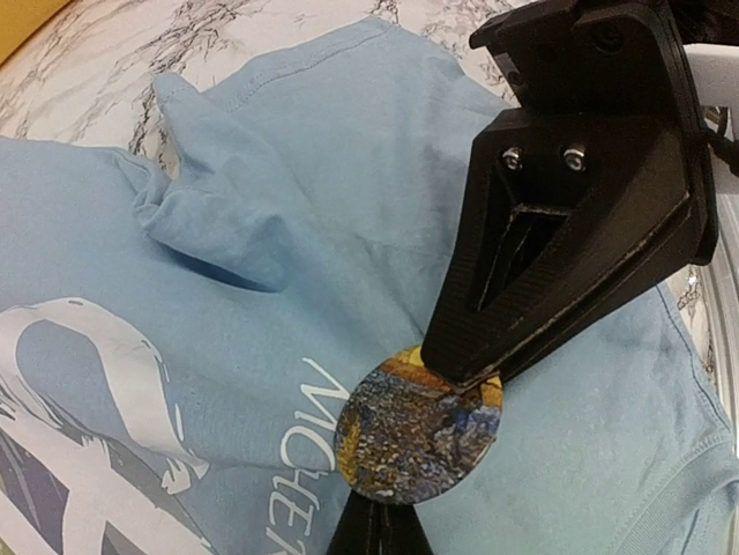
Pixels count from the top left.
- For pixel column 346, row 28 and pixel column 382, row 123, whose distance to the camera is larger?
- Pixel column 346, row 28
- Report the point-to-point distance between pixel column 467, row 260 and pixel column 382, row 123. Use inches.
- 4.4 inches
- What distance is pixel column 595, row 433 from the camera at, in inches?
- 5.1 inches
